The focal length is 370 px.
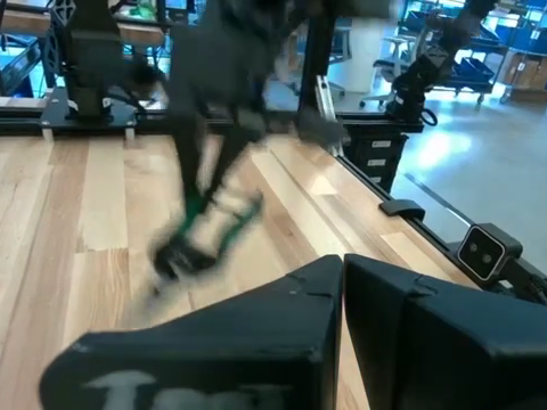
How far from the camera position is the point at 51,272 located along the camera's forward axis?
1.064 feet

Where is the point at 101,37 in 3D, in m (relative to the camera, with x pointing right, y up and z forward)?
(-0.227, 0.224, 0.514)

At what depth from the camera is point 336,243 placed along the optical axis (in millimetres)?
398

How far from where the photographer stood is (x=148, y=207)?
42.3cm

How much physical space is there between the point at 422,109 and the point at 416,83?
0.189 ft

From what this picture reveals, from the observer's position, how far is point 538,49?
4291mm

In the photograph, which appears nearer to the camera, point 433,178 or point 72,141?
point 72,141

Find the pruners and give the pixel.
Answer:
(231, 235)

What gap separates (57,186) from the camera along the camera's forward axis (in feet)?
1.461

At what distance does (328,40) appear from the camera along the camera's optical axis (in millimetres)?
622

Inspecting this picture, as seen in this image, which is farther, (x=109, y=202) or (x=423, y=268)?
(x=109, y=202)

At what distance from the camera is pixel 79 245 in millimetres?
358

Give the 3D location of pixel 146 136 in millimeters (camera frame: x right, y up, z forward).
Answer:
(-197, 108, 600)

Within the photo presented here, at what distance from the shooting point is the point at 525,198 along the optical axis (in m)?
2.520

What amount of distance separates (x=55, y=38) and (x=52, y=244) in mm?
316

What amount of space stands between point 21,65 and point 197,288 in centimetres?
242.7

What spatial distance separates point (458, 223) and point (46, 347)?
227.2 cm
